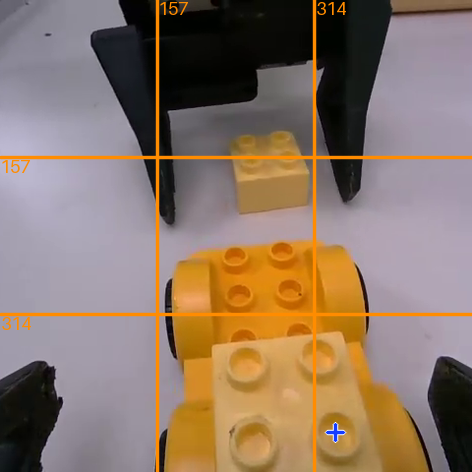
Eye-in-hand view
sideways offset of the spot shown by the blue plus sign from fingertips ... 1.8 cm right
